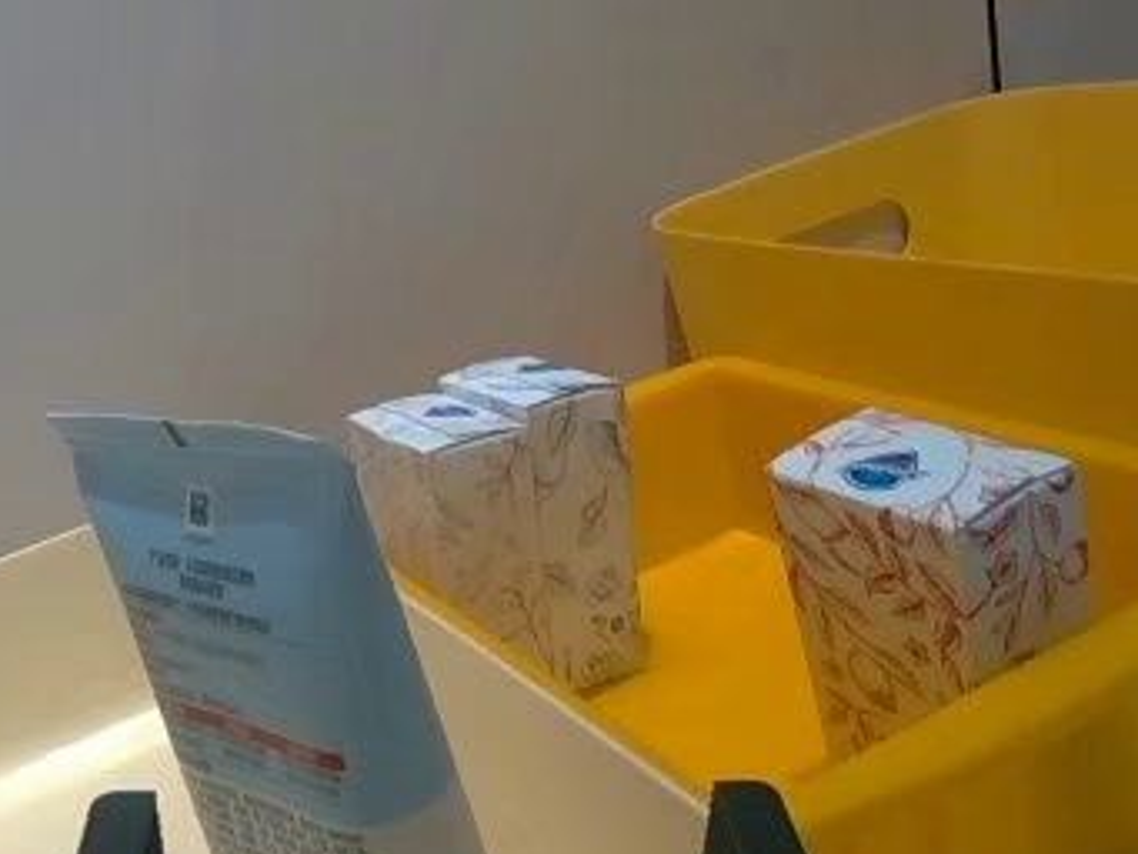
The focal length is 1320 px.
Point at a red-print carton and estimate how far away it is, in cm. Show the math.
Pixel: (932, 538)
Opposite edges: (796, 595), (1086, 529)
Span in the image = √((1086 - 796)² + (595 - 529)²) = 297 px
Real span ≈ 6.5 cm
Depth = focal length × real span / span in the image = 1320 × 6.5 / 297 = 28.9 cm
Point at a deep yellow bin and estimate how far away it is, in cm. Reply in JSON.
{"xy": [886, 265], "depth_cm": 39.4}
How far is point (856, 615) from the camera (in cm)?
30.3
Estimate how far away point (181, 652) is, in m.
0.220
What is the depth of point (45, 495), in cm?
46.8
